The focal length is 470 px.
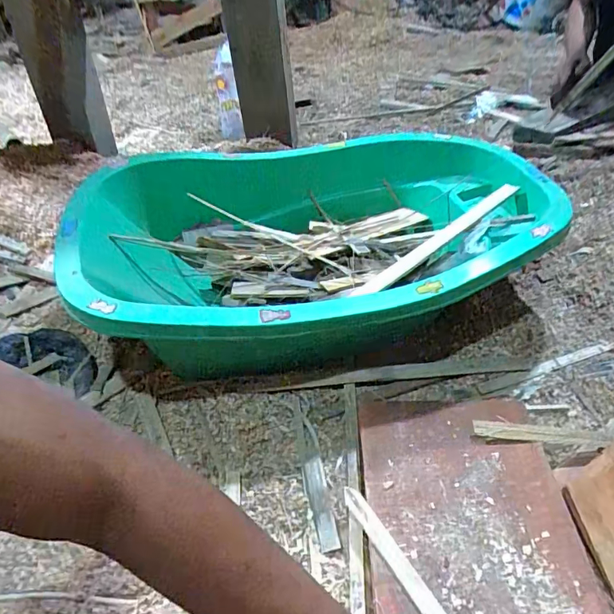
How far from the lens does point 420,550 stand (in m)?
0.449

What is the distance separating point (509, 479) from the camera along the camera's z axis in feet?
1.643

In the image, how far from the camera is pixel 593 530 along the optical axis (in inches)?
18.36

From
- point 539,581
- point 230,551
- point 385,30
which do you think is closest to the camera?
point 230,551

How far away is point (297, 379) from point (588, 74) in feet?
3.778

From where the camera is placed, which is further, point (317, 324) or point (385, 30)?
point (385, 30)

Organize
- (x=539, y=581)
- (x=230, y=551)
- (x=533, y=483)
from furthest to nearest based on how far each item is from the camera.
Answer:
(x=533, y=483)
(x=539, y=581)
(x=230, y=551)

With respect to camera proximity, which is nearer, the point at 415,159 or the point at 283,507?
the point at 283,507

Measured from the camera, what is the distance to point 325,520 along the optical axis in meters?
0.501

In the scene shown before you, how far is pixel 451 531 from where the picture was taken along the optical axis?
46.3 cm

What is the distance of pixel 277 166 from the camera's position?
0.785 metres

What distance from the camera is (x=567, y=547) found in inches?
17.70

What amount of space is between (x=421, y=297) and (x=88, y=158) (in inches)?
35.10

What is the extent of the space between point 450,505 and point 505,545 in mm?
58

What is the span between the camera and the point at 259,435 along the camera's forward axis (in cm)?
58.3

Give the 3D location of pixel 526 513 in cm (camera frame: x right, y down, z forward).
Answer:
(22.0, 20.7, 47.2)

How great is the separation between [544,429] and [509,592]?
7.65 inches

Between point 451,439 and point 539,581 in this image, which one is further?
point 451,439

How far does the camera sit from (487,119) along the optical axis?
1.441m

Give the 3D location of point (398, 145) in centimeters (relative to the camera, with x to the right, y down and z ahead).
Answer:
(15.9, -28.1, 82.2)

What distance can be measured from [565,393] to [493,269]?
0.662 ft

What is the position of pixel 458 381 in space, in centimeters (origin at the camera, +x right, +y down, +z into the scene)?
(20.4, 10.0, 63.6)

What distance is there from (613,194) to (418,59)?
155.1 centimetres
